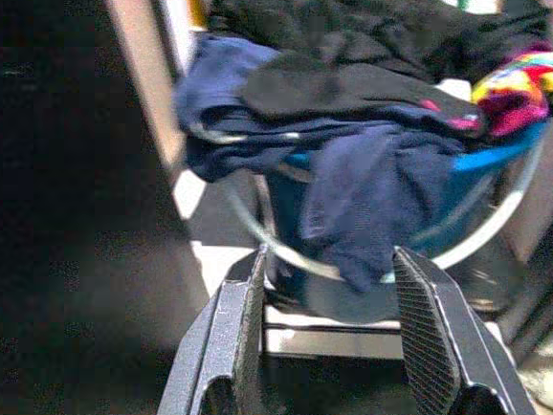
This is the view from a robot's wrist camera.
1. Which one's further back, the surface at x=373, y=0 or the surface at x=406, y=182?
The surface at x=373, y=0
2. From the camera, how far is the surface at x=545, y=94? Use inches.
11.8 inches
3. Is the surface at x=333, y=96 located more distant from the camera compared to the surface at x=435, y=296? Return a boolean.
True
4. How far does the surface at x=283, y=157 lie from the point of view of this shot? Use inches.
11.3 inches
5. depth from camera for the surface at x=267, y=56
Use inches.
12.9 inches
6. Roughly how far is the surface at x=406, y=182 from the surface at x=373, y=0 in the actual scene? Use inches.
11.4 inches
